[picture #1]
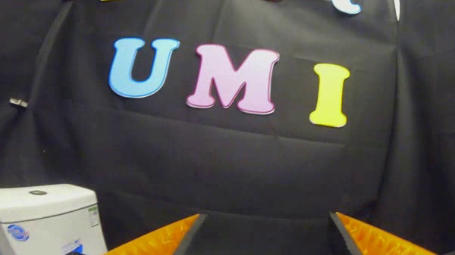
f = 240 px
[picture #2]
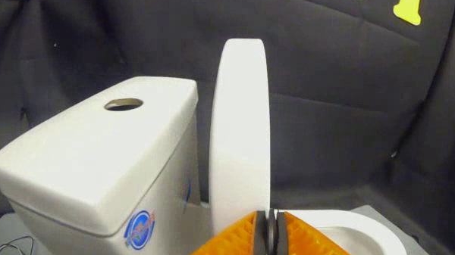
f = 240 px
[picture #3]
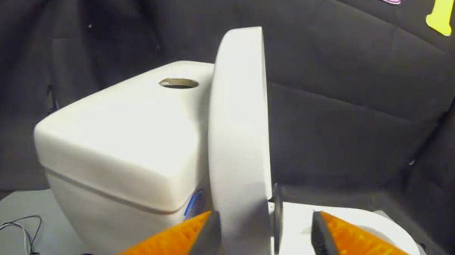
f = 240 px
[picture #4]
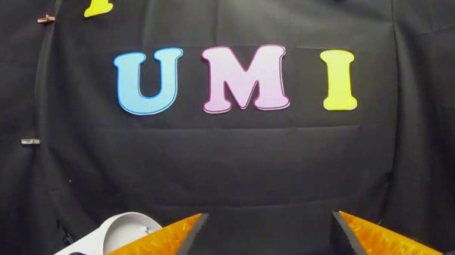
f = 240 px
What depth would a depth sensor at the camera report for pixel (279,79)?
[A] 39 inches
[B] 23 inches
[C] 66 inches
[A] 39 inches
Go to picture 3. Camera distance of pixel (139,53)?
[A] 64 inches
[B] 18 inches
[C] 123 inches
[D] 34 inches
[D] 34 inches
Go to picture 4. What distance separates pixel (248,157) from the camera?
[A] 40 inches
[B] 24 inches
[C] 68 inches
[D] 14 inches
[A] 40 inches
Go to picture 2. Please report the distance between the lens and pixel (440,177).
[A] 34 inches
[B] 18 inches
[A] 34 inches
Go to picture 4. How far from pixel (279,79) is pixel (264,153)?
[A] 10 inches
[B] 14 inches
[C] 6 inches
[B] 14 inches
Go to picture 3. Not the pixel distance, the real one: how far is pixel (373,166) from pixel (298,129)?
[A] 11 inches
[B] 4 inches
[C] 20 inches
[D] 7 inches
[C] 20 inches
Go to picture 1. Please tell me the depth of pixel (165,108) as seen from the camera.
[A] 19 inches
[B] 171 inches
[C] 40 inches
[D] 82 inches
[C] 40 inches
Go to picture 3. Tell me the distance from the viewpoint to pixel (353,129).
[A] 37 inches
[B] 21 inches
[A] 37 inches
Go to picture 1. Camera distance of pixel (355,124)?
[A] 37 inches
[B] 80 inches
[A] 37 inches
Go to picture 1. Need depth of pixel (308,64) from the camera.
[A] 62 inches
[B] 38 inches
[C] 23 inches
[B] 38 inches
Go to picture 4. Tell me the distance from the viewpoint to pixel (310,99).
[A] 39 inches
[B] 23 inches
[A] 39 inches
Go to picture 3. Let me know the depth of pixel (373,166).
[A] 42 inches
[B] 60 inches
[A] 42 inches
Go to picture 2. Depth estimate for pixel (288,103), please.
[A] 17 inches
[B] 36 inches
[B] 36 inches
